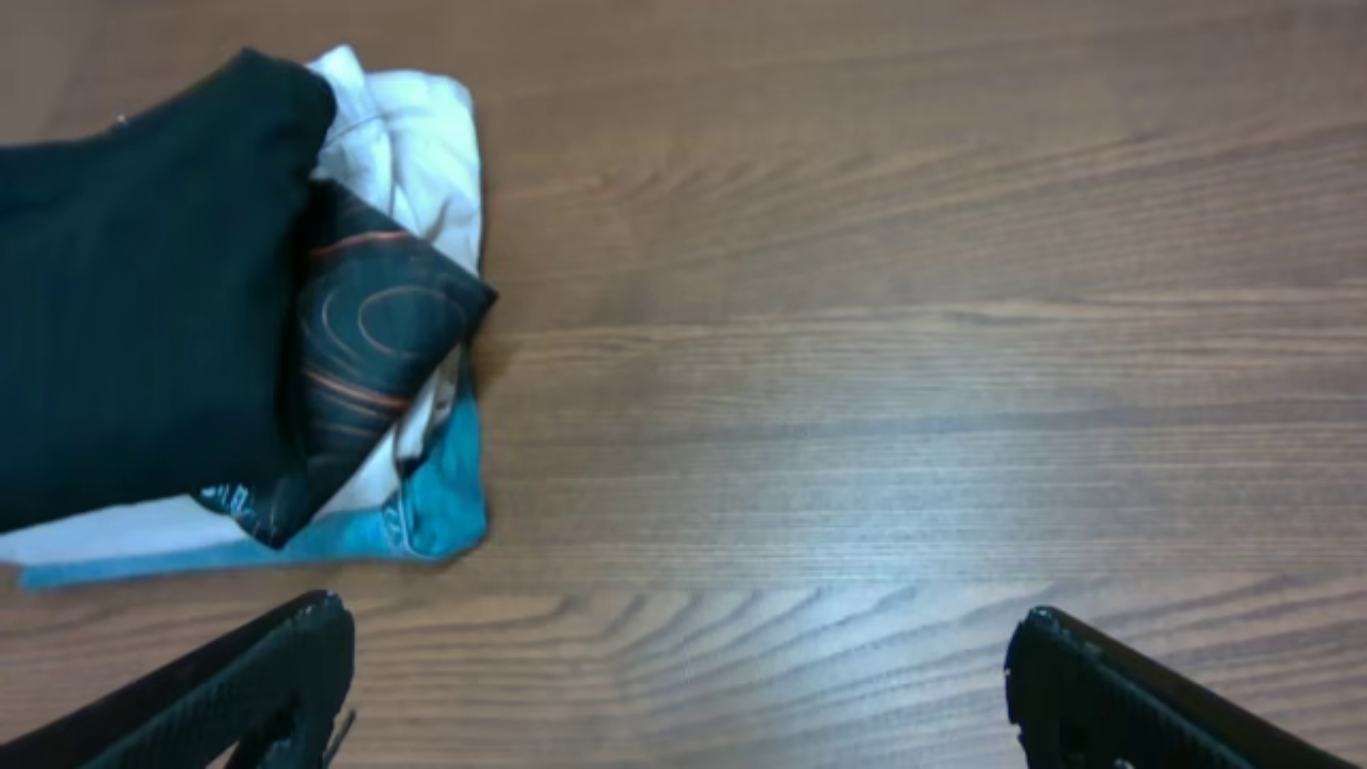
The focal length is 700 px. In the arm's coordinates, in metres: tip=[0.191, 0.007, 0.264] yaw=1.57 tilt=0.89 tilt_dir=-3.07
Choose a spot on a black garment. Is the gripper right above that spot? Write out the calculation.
Black garment: at (150, 210)
Going straight down, the gripper lands at: (731, 685)
Gap right in the image ≈ -0.232 m
Gap up in the image ≈ 0.174 m
Image right, in the arm's axes = (cos(yaw), sin(yaw)) = (cos(1.57), sin(1.57)) = (0.001, 1.000)
Image up, in the arm's axes = (-sin(yaw), cos(yaw)) = (-1.000, 0.001)
Move = gap right × image right + gap up × image up = -0.232 × (0.001, 1.000) + 0.174 × (-1.000, 0.001) = (-0.174, -0.232) m
Target = tip + move = (0.191, 0.007) + (-0.174, -0.232) = (0.017, -0.225) m
Distance to move = √((-0.174)² + (-0.232)²) = 0.290 m
Lined up (within 0.02 m)? 0.290 ≥ 0.02, so no
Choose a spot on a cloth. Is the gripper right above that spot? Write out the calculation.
Cloth: at (400, 152)
Going straight down, the gripper lands at: (731, 685)
Gap right in the image ≈ -0.197 m
Gap up in the image ≈ 0.299 m
Image right, in the arm's axes = (cos(yaw), sin(yaw)) = (cos(1.57), sin(1.57)) = (0.001, 1.000)
Image up, in the arm's axes = (-sin(yaw), cos(yaw)) = (-1.000, 0.001)
Move = gap right × image right + gap up × image up = -0.197 × (0.001, 1.000) + 0.299 × (-1.000, 0.001) = (-0.299, -0.197) m
Target = tip + move = (0.191, 0.007) + (-0.299, -0.197) = (-0.108, -0.190) m
Distance to move = √((-0.299)² + (-0.197)²) = 0.358 m
Lined up (within 0.02 m)? 0.358 ≥ 0.02, so no
